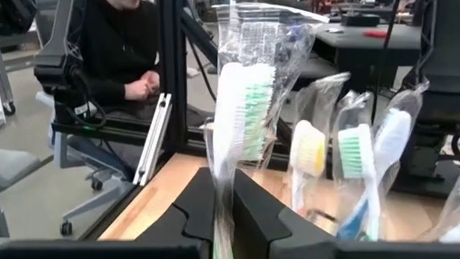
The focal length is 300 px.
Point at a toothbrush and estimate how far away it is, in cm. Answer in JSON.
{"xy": [307, 144], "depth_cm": 16.2}
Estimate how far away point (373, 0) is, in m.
1.064
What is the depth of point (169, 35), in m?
0.440
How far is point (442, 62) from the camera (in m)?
0.348
